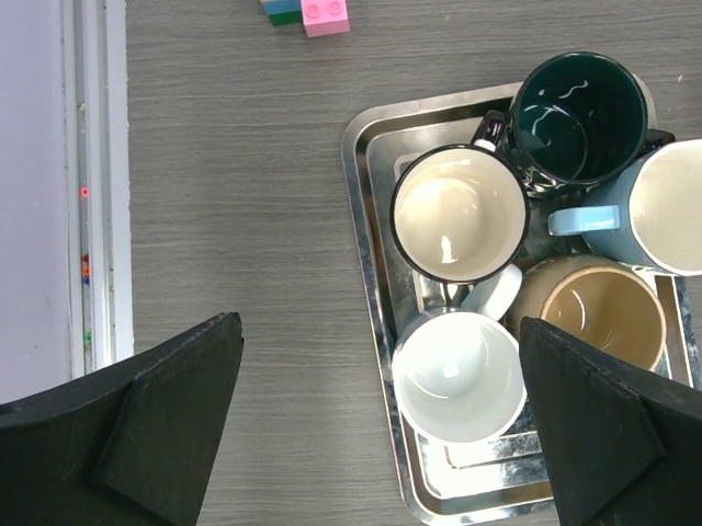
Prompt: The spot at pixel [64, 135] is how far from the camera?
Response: 46.2 centimeters.

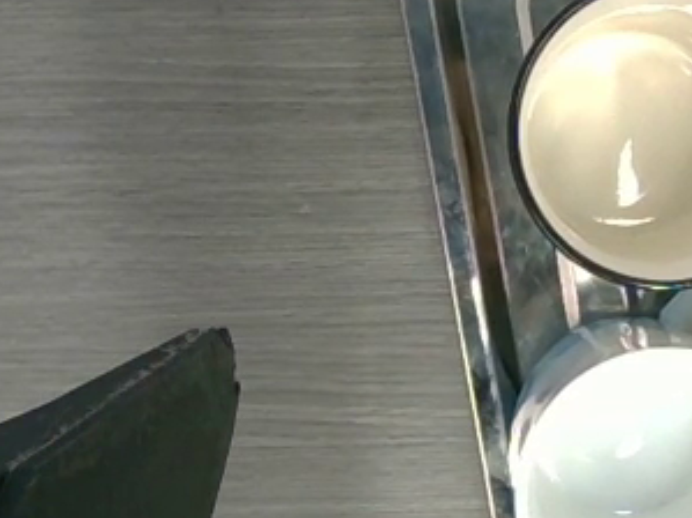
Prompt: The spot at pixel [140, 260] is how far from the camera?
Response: 39.3 centimeters.

